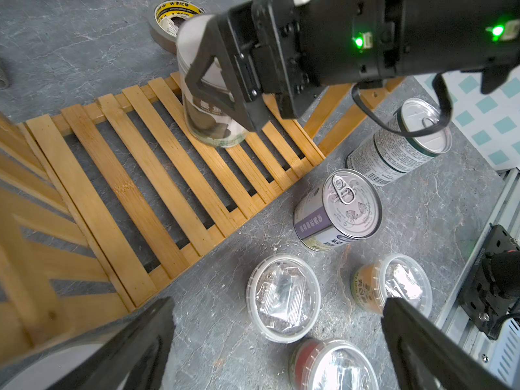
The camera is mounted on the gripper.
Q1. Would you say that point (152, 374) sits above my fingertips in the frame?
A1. No.

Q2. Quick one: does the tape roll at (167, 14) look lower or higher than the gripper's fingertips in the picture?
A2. Higher.

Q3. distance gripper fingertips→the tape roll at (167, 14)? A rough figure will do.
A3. 17 inches.

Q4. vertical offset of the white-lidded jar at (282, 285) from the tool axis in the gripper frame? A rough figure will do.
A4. Down 3 inches.

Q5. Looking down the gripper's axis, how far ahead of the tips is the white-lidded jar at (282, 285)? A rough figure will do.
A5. 3 inches.

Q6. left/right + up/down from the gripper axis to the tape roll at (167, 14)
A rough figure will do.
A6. Left 7 inches, then up 6 inches.

